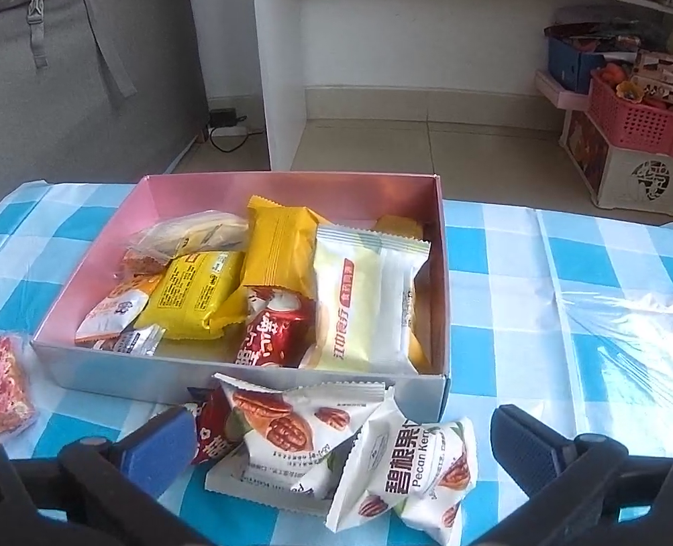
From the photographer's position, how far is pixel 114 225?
1.199 ft

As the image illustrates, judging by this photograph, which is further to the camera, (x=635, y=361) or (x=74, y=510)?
(x=635, y=361)

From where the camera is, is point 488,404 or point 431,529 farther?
point 488,404

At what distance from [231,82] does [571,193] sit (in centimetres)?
88.3

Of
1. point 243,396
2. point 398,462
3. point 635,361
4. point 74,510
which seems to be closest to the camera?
point 74,510

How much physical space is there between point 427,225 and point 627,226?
201mm

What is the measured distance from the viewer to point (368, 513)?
200 millimetres

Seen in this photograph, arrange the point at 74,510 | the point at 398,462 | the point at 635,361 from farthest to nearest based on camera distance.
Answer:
the point at 635,361 > the point at 398,462 > the point at 74,510

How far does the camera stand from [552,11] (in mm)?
1049

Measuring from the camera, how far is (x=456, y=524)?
21.1cm

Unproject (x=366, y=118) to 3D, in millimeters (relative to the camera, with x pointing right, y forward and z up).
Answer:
(78, 1305, 419)

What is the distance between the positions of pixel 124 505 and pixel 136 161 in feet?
3.063

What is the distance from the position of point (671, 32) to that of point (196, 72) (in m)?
1.124

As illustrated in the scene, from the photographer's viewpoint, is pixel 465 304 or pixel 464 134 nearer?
pixel 465 304

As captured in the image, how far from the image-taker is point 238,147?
3.959ft

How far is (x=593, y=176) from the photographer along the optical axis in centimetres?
101.0

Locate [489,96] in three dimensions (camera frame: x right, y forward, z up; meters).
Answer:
(0.404, 1.231, 0.473)

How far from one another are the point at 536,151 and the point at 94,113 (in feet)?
3.318

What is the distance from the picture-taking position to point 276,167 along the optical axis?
3.282 feet

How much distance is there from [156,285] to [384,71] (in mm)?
1071

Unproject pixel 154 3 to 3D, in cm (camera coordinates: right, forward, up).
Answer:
(-36.7, 85.8, 55.0)

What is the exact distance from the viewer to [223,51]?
116.0 centimetres

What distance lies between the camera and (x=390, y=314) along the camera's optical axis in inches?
10.13
